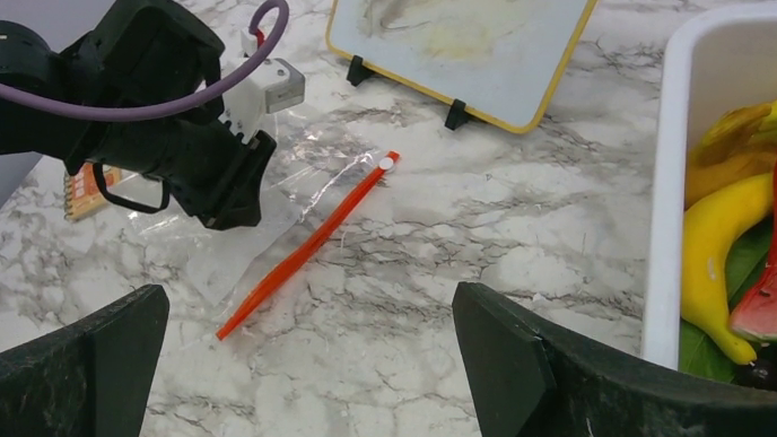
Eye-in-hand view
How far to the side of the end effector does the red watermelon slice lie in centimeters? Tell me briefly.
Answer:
About 26.1 centimetres right.
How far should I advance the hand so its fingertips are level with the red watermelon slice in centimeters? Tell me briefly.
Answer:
5.7 centimetres from the fingertips.
